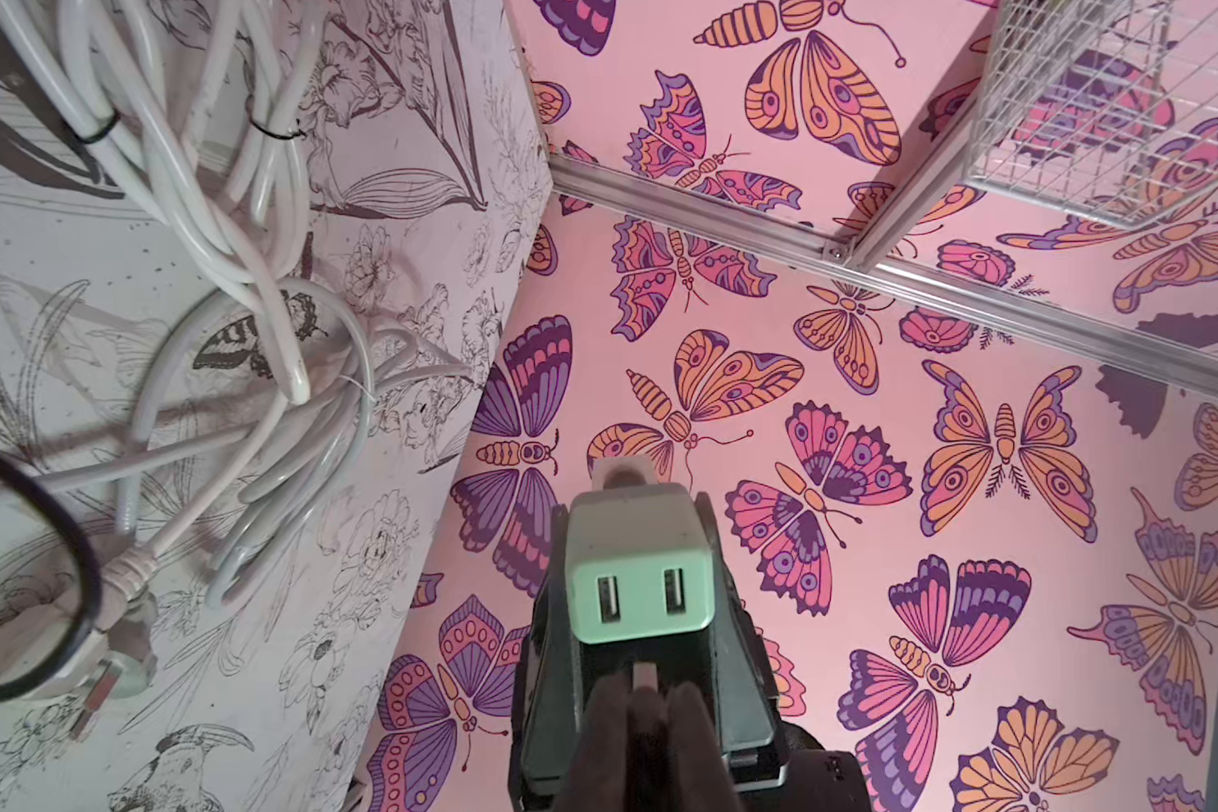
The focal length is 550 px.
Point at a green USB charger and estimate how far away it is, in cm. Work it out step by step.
Position in the image: (639, 556)
Edge pixels: (565, 570), (711, 554)
Size in pixels = sqrt((711 - 565)**2 + (570 - 554)**2) = 147 px
Actual size ~ 3.9 cm
Depth = focal length * actual size / size in pixels = 550 * 3.9 / 147 = 14.6 cm
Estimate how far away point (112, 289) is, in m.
0.213
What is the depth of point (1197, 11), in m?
0.337
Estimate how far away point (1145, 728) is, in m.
0.638
